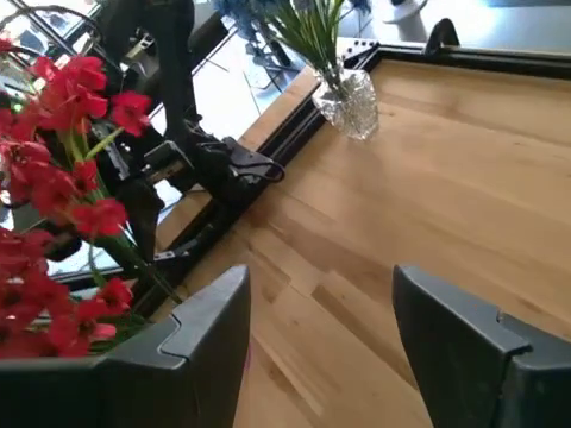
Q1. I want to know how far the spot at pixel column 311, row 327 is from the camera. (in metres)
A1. 0.465 metres

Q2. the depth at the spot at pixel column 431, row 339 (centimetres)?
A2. 8.2 centimetres

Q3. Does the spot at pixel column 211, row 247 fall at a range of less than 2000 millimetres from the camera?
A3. yes

